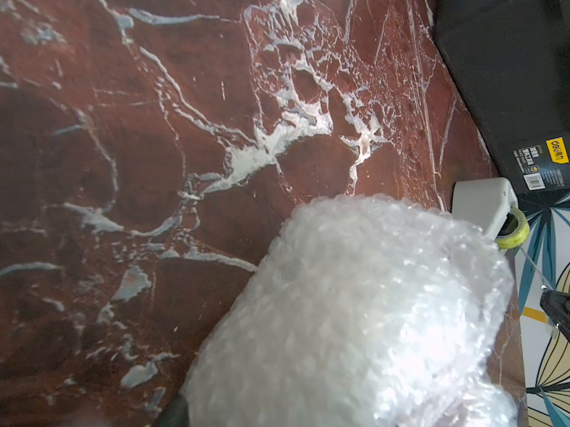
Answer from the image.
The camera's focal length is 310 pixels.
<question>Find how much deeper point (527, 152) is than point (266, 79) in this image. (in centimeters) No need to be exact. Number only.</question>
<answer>28</answer>
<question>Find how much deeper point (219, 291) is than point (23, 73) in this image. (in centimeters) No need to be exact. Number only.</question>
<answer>4</answer>
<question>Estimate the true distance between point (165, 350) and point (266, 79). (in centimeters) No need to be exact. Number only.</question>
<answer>14</answer>
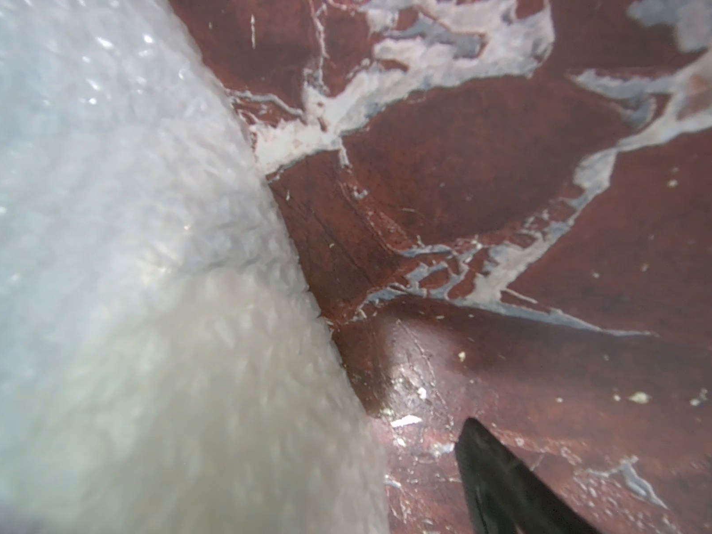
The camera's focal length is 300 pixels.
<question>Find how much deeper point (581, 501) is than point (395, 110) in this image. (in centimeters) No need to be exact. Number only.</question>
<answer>3</answer>
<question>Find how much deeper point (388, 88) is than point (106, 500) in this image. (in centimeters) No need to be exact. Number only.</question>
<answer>3</answer>
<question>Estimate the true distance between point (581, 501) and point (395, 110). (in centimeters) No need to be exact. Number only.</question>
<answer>15</answer>
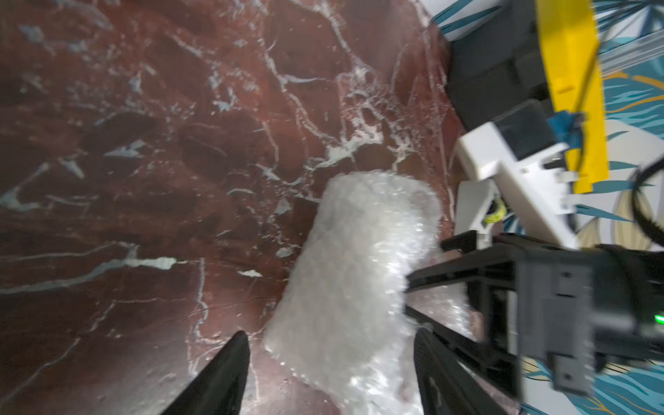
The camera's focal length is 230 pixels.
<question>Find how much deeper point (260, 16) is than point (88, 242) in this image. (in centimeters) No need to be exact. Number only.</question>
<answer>7</answer>
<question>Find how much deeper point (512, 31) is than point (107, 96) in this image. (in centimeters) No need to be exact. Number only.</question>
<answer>23</answer>
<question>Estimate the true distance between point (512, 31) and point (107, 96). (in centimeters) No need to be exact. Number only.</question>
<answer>49</answer>
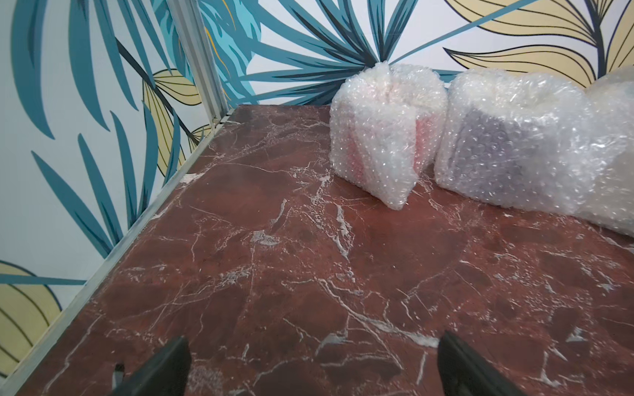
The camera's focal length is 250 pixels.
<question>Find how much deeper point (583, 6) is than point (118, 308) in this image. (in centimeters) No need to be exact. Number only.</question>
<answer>13</answer>
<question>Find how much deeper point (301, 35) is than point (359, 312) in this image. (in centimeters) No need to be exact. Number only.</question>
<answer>21</answer>
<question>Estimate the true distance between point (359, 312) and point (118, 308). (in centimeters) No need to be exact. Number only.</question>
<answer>21</answer>
